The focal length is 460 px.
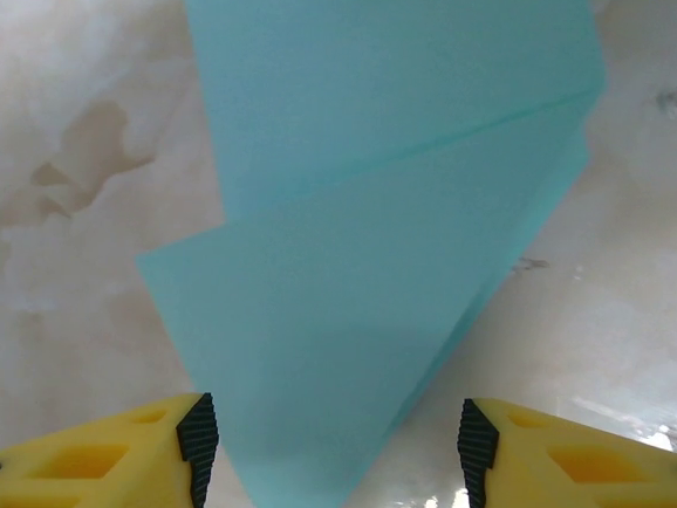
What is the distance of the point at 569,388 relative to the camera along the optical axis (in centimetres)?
11.0

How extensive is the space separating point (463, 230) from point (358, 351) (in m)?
0.04

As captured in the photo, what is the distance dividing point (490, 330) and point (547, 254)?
0.076 ft

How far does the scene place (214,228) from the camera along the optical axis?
13.2 cm

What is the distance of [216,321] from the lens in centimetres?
13.2

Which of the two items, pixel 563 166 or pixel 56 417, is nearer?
pixel 563 166

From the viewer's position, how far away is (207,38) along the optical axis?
0.433 feet

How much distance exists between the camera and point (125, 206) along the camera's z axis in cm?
13.9

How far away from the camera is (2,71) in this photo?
15.0 cm

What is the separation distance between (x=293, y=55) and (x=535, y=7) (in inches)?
2.46

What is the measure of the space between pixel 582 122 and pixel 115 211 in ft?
0.43

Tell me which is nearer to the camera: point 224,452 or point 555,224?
point 555,224

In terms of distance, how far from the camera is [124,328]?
13.9 cm

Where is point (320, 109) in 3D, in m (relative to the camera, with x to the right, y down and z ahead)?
(-0.005, -0.039, 0.124)

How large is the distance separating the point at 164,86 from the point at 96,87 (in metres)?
0.02

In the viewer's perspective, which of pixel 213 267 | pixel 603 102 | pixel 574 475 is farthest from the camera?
pixel 213 267

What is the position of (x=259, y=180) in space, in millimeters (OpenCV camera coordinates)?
(-22, -20, 129)

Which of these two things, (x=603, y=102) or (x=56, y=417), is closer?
(x=603, y=102)

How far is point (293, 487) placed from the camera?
12.7 centimetres

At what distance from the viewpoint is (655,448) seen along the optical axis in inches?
2.74

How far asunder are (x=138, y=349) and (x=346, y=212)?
76 mm

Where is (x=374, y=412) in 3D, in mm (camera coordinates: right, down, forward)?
(9, 42, 121)

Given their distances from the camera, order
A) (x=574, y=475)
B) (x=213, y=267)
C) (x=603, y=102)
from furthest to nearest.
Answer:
(x=213, y=267)
(x=603, y=102)
(x=574, y=475)
